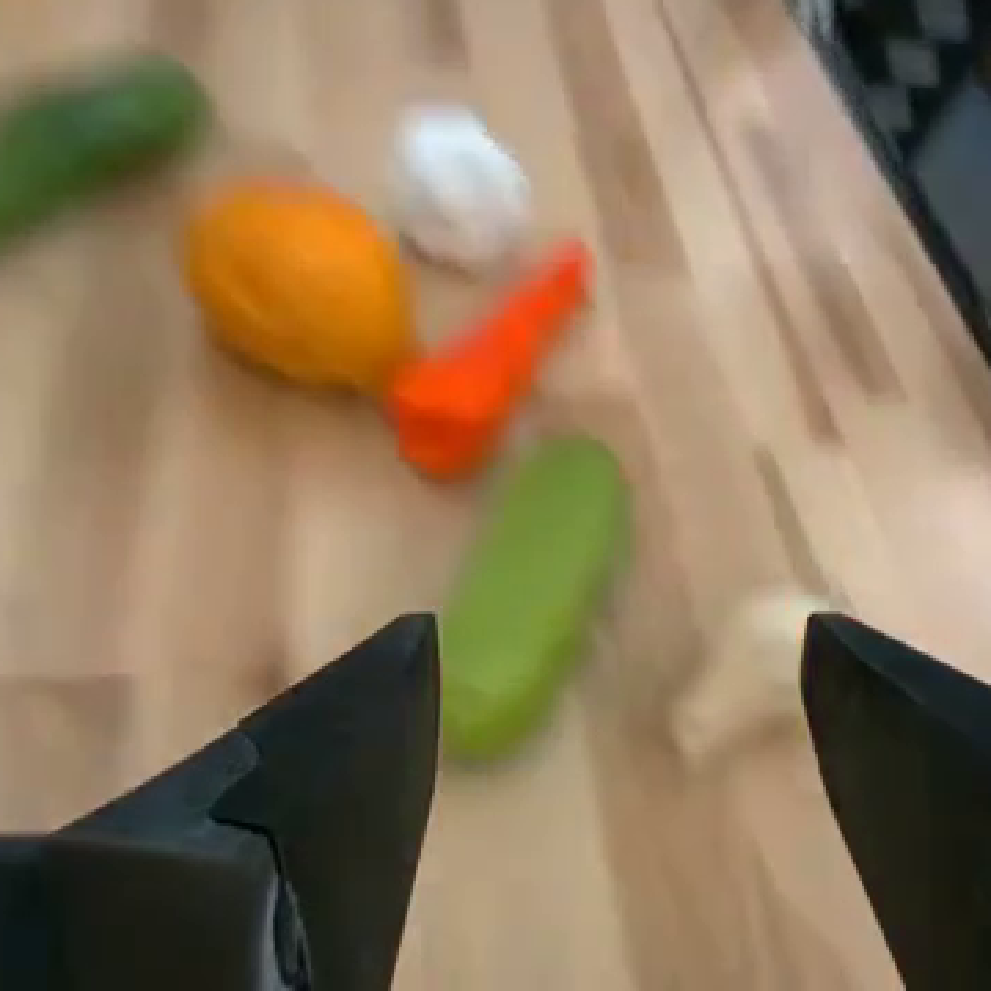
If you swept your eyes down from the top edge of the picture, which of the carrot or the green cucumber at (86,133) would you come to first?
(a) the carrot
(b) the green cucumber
(b) the green cucumber
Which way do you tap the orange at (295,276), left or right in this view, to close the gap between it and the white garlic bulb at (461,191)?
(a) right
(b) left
(a) right
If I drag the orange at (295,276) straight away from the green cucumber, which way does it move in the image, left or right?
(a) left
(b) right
(b) right
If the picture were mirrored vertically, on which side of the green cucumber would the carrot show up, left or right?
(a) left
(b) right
(b) right
